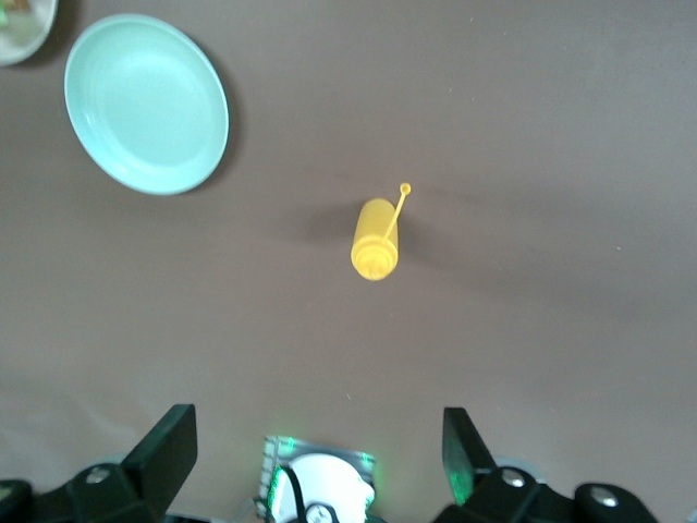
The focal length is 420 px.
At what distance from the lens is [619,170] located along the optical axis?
509 mm

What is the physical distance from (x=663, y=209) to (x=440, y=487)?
1.893 ft

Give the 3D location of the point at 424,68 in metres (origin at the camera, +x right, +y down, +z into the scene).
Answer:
(0.084, -0.223, 0.480)

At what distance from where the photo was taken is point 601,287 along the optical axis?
1.880 ft

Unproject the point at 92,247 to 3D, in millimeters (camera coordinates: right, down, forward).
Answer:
(-380, -22, 613)

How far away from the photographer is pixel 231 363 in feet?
2.23

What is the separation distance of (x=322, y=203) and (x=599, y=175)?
34.6 cm

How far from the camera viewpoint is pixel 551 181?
1.705ft

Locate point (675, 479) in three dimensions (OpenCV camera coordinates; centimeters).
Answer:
(54.7, 36.6, 70.6)

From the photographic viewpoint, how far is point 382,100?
49.8 centimetres

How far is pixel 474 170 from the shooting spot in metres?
0.52

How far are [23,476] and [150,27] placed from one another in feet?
2.93

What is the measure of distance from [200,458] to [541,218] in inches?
28.04

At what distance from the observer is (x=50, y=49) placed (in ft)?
1.65

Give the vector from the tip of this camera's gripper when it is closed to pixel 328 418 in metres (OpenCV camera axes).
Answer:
(-0.028, 0.204, 0.549)

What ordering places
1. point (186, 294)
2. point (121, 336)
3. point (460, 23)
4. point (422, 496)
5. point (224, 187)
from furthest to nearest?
1. point (422, 496)
2. point (121, 336)
3. point (186, 294)
4. point (224, 187)
5. point (460, 23)

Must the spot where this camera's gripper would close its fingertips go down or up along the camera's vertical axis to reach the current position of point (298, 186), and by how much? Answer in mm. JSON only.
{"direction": "up", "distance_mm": 159}

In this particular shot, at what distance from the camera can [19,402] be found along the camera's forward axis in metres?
0.76

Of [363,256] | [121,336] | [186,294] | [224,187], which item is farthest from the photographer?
[121,336]

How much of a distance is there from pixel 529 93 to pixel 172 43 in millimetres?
413

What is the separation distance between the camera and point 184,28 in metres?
0.48

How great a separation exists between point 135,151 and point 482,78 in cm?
43.9

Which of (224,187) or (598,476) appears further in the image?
(598,476)

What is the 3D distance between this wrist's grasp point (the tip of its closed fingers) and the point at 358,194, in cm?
41.2

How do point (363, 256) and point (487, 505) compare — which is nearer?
point (487, 505)

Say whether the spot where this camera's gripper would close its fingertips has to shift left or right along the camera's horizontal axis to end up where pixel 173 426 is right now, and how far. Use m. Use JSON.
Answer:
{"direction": "left", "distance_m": 0.045}

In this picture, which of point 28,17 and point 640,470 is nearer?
point 28,17
